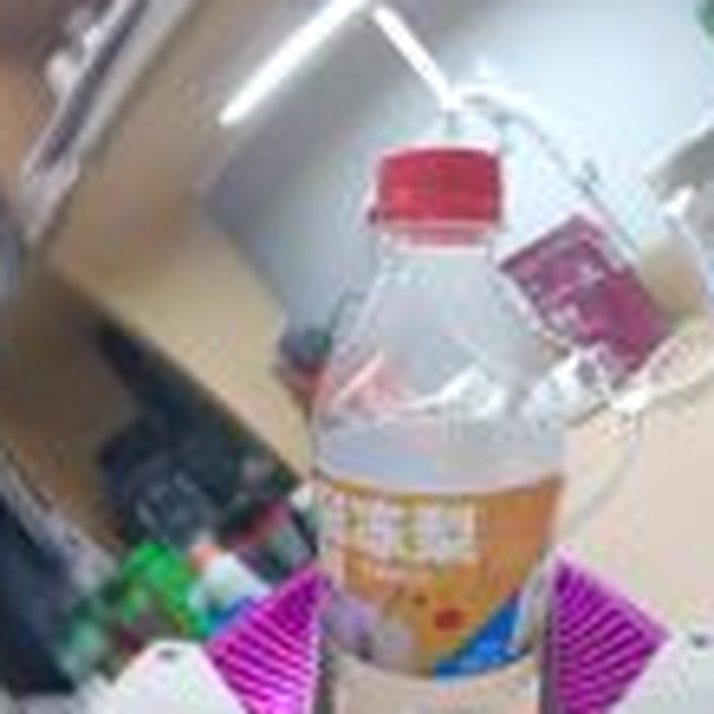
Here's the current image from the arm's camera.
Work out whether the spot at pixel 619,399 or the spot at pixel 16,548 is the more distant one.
The spot at pixel 16,548
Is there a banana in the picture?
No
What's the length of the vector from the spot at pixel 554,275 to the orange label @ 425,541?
18.1 inches
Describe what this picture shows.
A clear plastic drink bottle with a red cap and an orange label sits between two purple ridged gripper fingers, with a blurry, cluttered desk area behind it.
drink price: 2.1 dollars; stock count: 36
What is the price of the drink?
2.1 dollars
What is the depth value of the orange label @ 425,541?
3.8 inches
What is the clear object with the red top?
A plastic bottle
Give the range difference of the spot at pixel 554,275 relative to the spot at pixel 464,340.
16.0 inches
